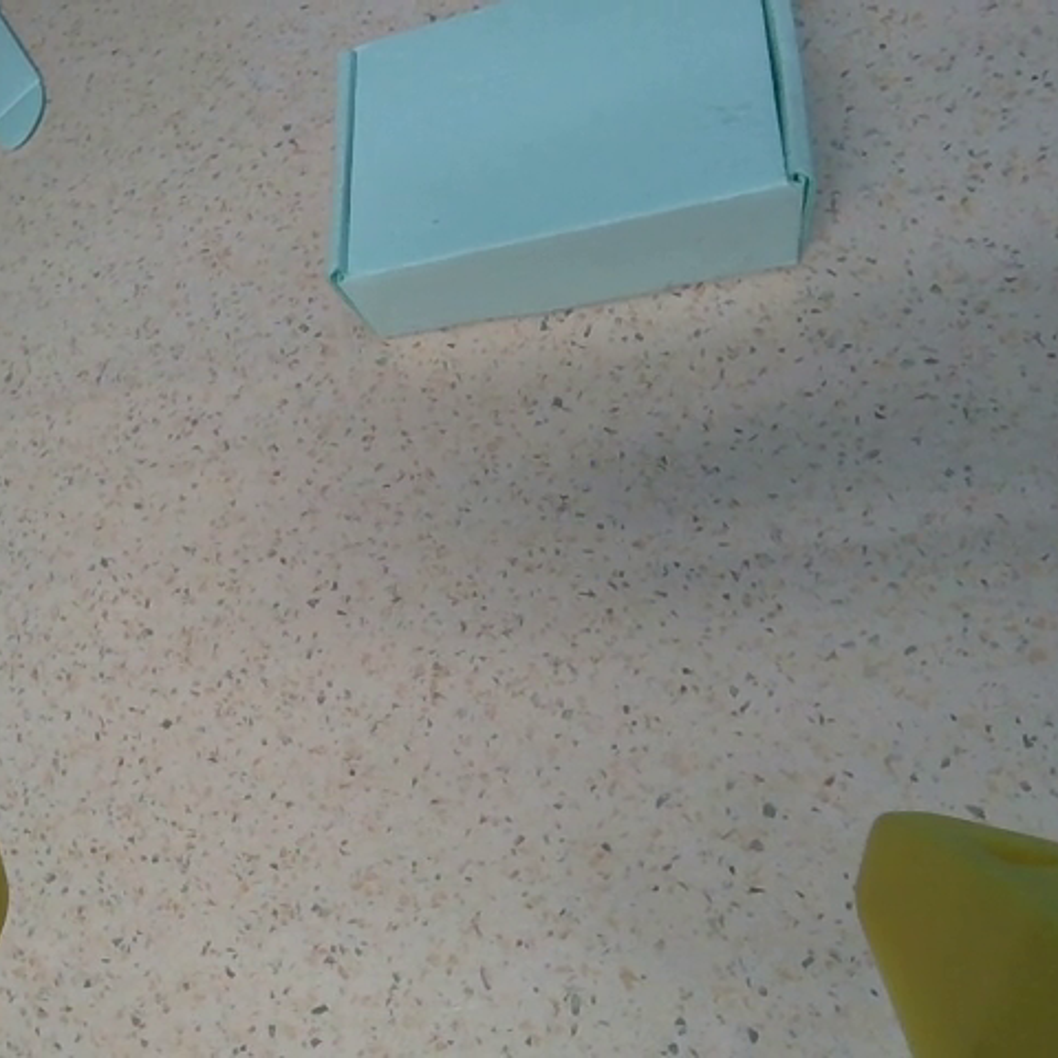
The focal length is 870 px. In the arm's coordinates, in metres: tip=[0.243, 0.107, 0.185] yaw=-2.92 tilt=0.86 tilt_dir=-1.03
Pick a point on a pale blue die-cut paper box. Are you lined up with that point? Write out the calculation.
Pale blue die-cut paper box: pixel (547, 155)
Where the gripper would land if lowered vertically: (637, 851)
Error right in the image ~ -0.003 m
Error up in the image ~ 0.211 m
Image right, in the arm's axes = (cos(yaw), sin(yaw)) = (cos(-2.92), sin(-2.92)) = (-0.976, -0.220)
Image up, in the arm's axes = (-sin(yaw), cos(yaw)) = (0.220, -0.976)
Move = error right * image right + error up * image up = -0.003 * (-0.976, -0.220) + 0.211 * (0.220, -0.976) = (0.049, -0.205) m
New position = tip + move = (0.243, 0.107) + (0.049, -0.205) = (0.292, -0.098) m
Length of the move = sqrt(0.049**2 + (-0.205)**2) = 0.211 m
Lined up (within 0.02 m)? 0.211 >= 0.02, so no
